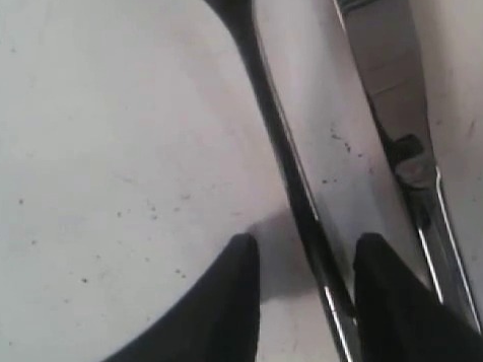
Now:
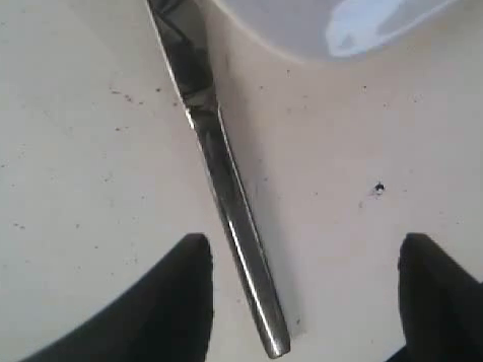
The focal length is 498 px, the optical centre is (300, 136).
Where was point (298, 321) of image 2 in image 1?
out of view
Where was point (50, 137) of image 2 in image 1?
[247, 174]
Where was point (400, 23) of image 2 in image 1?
out of view
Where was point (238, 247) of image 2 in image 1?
out of view
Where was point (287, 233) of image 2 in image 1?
hidden
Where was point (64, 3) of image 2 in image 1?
[312, 18]
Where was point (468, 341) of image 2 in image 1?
on the gripper
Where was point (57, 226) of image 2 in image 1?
hidden
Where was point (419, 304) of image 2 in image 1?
on the gripper
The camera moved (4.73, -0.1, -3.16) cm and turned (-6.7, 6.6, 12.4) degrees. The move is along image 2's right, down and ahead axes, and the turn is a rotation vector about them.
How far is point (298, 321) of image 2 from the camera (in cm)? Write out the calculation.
In image 1: out of view, so can't triangulate
Depth by eye ≈ 19.0 cm
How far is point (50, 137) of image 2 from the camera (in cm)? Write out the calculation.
In image 1: (247, 174)
Lens distortion: small
Corrected for the turn = (247, 174) rotated by (6.7, -6.6, -12.4) degrees = (192, 133)
Parallax in x = 192 - 50 = 142 px
Pixels from centre = 192 - 300 = -108 px
Depth = (focal length × move right - pixels from centre × move ahead) / parallax = (498 × 4.73 - (-108) × (-3.16)) / 142 = (2355.54 - 341.28) / 142 = 2014.26 / 142 = 14.2 cm
